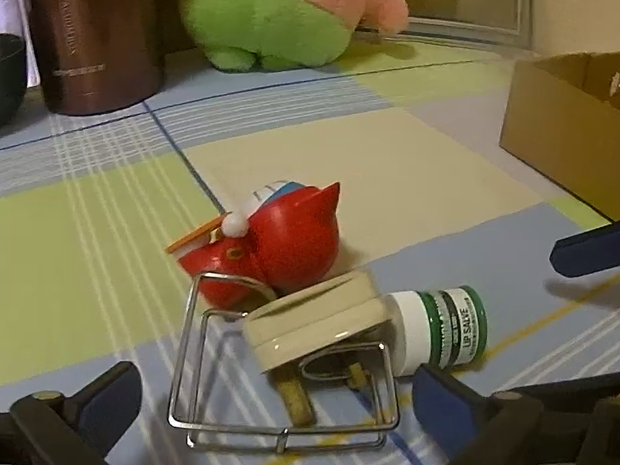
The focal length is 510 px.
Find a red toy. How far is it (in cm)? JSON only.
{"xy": [282, 240], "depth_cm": 19.1}
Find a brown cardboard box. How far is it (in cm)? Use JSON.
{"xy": [600, 121], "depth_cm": 23.9}
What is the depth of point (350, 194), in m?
0.28
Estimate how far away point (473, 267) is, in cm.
22.9
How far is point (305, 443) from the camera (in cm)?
16.2
